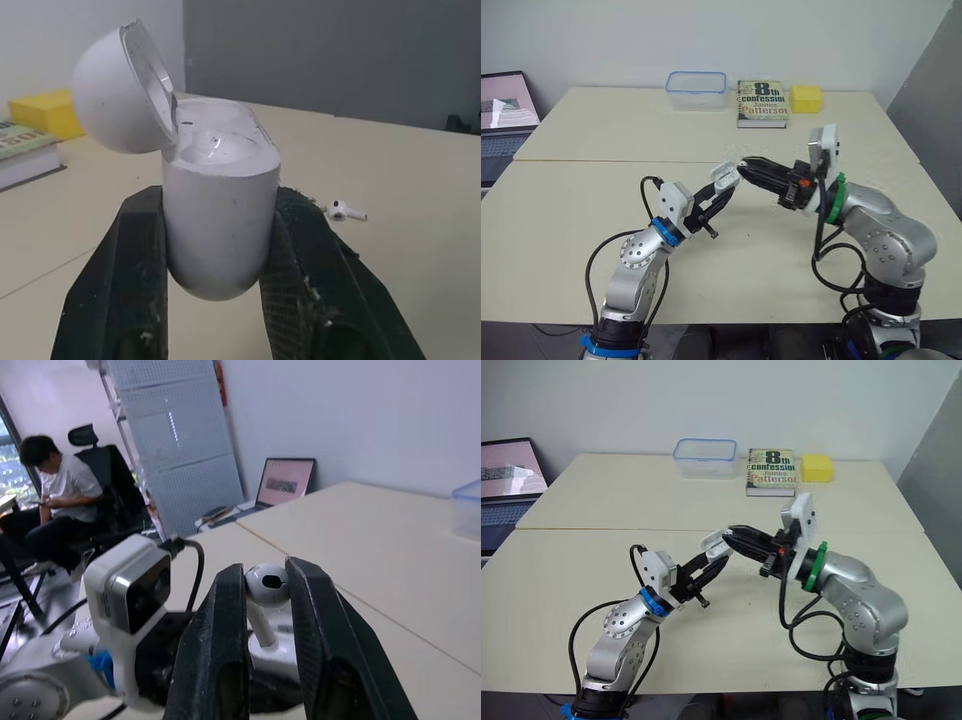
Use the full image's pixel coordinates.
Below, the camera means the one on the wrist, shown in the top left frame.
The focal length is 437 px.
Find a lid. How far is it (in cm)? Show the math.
Location: (118, 93)
Opposite edges: (98, 39), (147, 152)
Size in the image = √((147 − 98)² + (152 − 39)²) = 123 px
Actual size ≈ 2.0 cm
Distance from the camera = focal length × actual size / size in the image = 437 × 2.0 / 123 = 7.1 cm
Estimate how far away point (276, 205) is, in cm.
7.9
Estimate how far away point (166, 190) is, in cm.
7.7
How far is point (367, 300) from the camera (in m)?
0.063
